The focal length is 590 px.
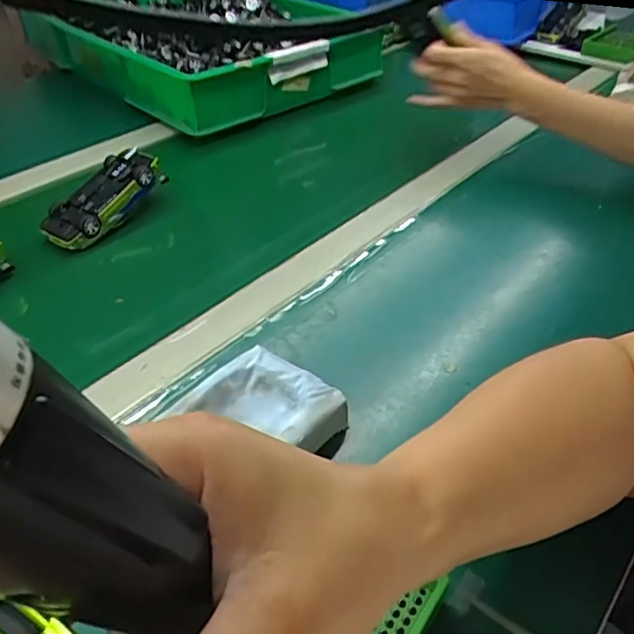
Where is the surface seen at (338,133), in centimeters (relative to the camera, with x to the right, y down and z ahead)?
(3.1, -26.1, 83.2)

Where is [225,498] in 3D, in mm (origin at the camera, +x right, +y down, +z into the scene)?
(-25, 49, 159)

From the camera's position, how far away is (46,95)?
1.02 m

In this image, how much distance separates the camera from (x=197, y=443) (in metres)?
0.17

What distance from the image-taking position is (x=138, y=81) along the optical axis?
2.446ft

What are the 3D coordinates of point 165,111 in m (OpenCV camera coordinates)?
(-0.192, -0.260, 0.739)

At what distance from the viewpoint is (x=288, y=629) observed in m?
0.14

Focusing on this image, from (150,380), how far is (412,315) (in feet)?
1.45

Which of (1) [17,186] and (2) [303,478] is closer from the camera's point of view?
(2) [303,478]

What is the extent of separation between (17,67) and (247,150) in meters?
0.51

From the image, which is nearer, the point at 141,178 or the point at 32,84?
the point at 141,178

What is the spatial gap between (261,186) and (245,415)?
57.2 cm

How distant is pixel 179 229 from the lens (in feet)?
2.09

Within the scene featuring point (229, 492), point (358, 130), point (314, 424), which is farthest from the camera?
point (358, 130)

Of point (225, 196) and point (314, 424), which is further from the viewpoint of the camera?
point (225, 196)

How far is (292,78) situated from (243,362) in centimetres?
46.3

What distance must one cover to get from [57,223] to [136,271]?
9.2 centimetres

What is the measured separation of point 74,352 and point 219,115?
0.33 metres

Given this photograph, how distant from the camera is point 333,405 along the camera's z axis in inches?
14.72

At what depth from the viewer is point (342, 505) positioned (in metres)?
0.17

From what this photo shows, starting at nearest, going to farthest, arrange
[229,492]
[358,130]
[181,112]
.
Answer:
1. [229,492]
2. [181,112]
3. [358,130]

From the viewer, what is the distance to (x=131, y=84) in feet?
2.49

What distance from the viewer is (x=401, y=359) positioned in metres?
0.88
